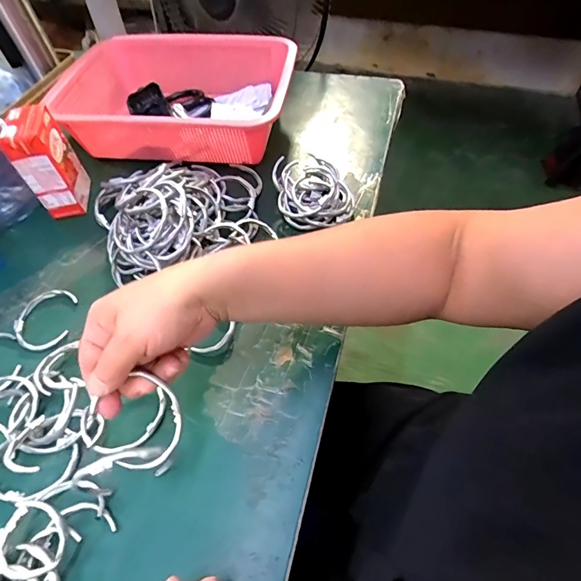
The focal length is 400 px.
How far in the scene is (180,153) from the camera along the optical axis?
0.51 meters

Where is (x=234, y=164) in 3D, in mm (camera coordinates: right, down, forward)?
(-72, -160, 509)

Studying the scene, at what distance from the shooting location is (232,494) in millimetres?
299

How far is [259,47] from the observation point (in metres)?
0.56

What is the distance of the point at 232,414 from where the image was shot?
33.3 cm

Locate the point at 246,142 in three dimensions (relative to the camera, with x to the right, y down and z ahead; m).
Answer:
(-0.053, -0.178, 0.481)

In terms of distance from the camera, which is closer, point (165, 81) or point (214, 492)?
point (214, 492)

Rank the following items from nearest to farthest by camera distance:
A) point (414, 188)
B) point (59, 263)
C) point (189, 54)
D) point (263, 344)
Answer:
point (263, 344) < point (59, 263) < point (189, 54) < point (414, 188)

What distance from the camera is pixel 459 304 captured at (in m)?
0.31

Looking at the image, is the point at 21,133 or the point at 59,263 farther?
the point at 59,263

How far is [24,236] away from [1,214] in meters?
0.04

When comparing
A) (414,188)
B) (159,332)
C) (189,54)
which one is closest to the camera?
(159,332)

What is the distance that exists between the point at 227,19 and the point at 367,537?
2.608 feet

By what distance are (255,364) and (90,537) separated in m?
0.17

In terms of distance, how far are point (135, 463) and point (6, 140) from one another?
346 mm

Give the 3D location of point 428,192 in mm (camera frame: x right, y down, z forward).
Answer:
(558, -396, 1612)

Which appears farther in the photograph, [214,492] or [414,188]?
[414,188]

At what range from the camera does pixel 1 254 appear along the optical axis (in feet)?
1.54

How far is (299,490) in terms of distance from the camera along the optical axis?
0.972ft

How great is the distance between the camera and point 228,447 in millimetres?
318

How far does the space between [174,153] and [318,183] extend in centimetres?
19.4

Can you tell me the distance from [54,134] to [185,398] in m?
0.34

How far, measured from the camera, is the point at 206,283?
0.27 meters
